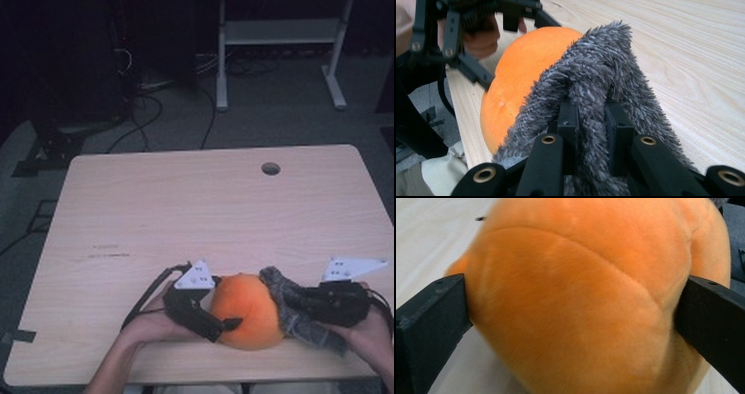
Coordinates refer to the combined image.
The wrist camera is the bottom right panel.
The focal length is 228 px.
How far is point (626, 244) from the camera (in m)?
0.075
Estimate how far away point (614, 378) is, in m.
0.077
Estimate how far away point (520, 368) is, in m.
0.084
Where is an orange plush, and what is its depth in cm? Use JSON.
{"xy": [579, 279], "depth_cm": 7.5}
